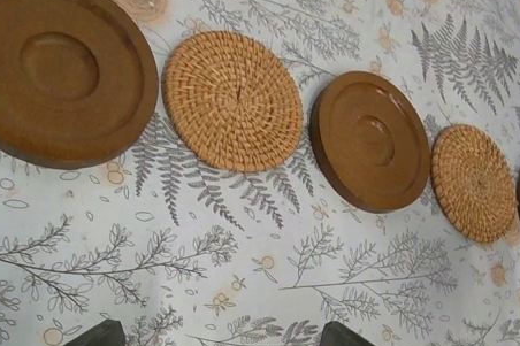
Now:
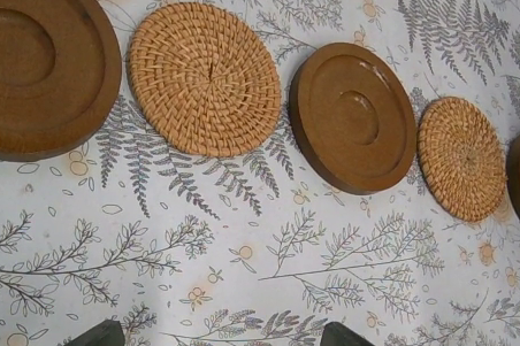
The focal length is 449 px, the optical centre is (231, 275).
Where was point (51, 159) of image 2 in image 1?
[90, 168]
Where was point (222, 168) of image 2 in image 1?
[247, 182]
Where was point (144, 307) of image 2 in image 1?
[171, 310]
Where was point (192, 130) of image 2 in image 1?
[221, 146]
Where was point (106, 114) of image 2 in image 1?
[142, 129]
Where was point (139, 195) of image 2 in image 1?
[170, 205]
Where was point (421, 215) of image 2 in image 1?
[435, 235]
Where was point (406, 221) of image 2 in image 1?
[420, 239]
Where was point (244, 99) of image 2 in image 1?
[269, 120]
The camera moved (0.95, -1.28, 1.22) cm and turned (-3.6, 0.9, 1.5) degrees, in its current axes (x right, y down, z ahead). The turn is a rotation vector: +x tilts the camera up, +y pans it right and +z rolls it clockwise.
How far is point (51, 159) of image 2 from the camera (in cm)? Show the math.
In image 1: (90, 168)
Lens distortion: small
Corrected for the turn = (90, 168) rotated by (3.6, -0.9, -1.5) degrees = (77, 141)
Shift in x = 77 - 51 = 26 px
Pixels from centre = 77 - 231 = -154 px
Depth = (focal length × move right - pixels from centre × move ahead) / shift = (449 × 0.95 - (-154) × 1.22) / 26 = (426.55 - (-187.88)) / 26 = 614.43 / 26 = 23.6 cm
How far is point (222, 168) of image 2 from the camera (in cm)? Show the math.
In image 1: (247, 182)
Lens distortion: small
Corrected for the turn = (247, 182) rotated by (3.6, -0.9, -1.5) degrees = (237, 152)
Shift in y = 152 - 168 = -16 px
Pixels from centre = 152 - 275 = -123 px
Depth = (focal length × move down - pixels from centre × move ahead) / shift = (449 × (-1.28) - (-123) × 1.22) / (-16) = (-574.72 - (-150.06)) / (-16) = -424.66 / (-16) = 26.5 cm
